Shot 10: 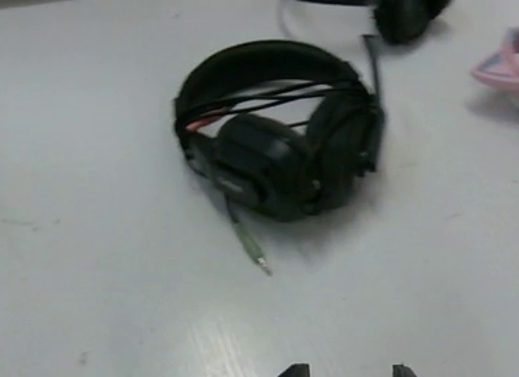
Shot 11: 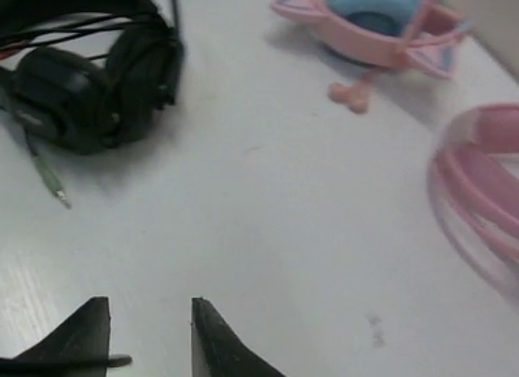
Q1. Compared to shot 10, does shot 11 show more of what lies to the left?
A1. No.

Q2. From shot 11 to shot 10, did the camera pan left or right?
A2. Left.

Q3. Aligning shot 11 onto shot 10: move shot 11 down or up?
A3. Down.

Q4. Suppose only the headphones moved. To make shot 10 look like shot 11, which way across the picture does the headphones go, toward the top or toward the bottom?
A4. Toward the top.

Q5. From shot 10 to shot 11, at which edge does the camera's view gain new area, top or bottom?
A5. Bottom.

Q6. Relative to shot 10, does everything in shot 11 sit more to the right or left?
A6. Left.

